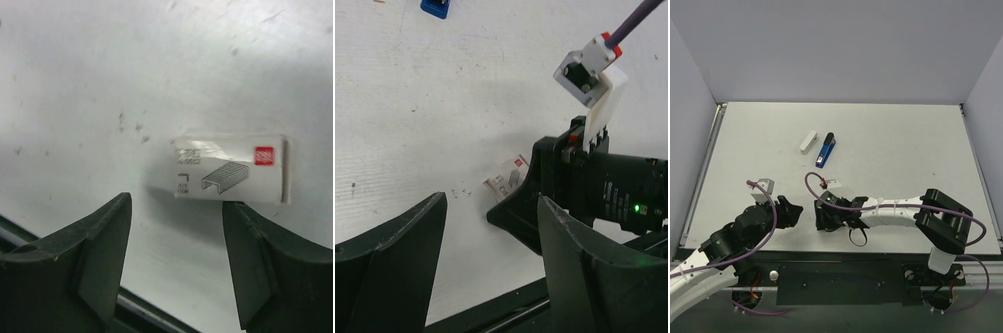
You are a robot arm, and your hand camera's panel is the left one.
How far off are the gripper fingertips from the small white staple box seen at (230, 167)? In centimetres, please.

3.8 cm.

